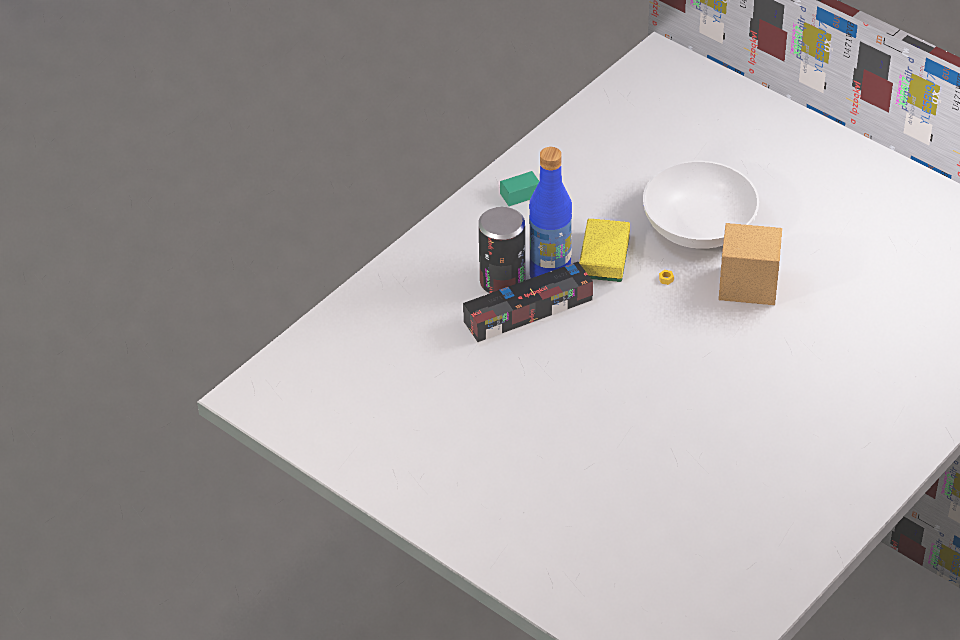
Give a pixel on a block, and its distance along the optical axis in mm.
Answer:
(518,188), 3440 mm

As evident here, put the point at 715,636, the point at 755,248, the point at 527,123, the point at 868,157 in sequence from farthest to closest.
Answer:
the point at 527,123 > the point at 868,157 > the point at 755,248 > the point at 715,636

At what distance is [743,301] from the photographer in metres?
3.304

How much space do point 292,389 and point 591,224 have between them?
51.3cm

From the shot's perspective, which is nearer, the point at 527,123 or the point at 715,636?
the point at 715,636

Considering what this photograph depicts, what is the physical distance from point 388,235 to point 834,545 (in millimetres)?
1864

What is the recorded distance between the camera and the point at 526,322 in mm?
3280

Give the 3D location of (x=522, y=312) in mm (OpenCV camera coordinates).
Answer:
(60, -11, 3262)

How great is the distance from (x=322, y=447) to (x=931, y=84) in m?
1.047

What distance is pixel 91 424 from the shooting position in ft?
14.255

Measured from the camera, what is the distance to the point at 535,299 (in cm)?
326.3

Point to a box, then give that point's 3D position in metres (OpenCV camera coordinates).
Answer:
(527, 301), at (0.067, -0.026, 3.261)

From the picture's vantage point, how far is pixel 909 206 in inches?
135.39

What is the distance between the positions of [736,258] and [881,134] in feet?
1.384

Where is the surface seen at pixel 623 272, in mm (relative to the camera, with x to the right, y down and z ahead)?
(207, -69, 3351)

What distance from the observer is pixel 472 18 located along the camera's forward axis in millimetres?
5167

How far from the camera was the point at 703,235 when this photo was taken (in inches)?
133.79

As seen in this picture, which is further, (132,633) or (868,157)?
(132,633)

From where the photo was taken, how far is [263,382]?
321.6cm
